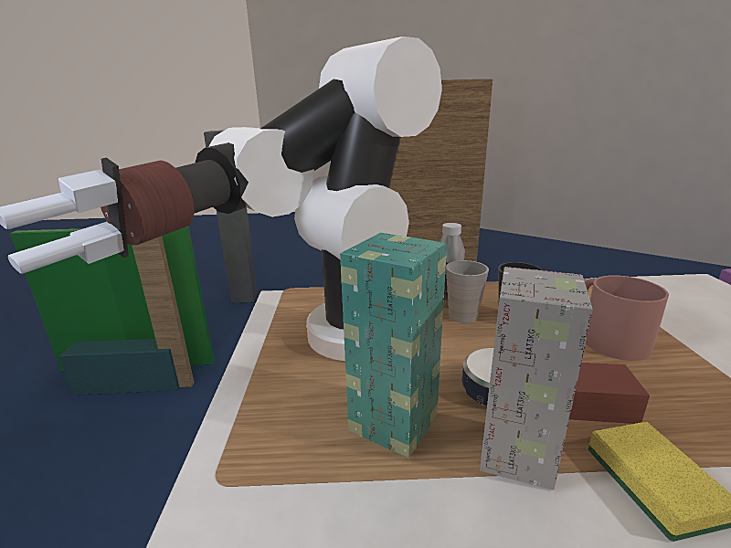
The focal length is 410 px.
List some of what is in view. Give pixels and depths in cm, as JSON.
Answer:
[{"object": "cup", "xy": [465, 289], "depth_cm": 62.9}, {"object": "sponge", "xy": [662, 480], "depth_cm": 35.1}, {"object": "box", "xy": [393, 337], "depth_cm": 36.8}]

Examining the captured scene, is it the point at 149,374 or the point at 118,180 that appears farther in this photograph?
the point at 149,374

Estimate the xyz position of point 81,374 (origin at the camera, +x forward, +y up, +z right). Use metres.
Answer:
(1.833, -0.452, -1.269)

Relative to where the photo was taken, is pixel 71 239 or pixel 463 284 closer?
pixel 71 239

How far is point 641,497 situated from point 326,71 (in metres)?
0.560

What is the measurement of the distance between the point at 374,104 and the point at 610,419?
43.7cm

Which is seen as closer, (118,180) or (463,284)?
(118,180)

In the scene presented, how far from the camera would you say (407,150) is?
8.520 ft

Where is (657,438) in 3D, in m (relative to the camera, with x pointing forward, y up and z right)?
(0.395, -0.159, 0.281)

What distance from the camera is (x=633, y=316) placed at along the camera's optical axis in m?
0.532

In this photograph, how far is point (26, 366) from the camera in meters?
2.095

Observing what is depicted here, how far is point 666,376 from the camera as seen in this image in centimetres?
52.2

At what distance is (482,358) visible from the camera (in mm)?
507

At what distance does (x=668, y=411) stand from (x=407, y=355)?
0.332 meters

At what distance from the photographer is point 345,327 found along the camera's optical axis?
15.56 inches

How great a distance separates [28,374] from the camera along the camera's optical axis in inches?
79.88

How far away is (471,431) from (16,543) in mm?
1550

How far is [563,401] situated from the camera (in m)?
0.337
